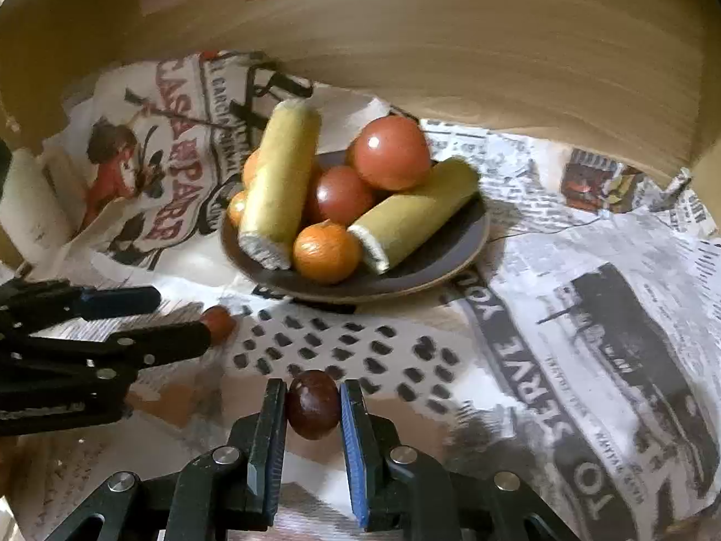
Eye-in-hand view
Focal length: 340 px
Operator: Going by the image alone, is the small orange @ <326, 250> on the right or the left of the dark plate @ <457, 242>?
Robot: Left.
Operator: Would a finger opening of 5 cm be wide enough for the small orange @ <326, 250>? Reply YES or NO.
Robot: YES.
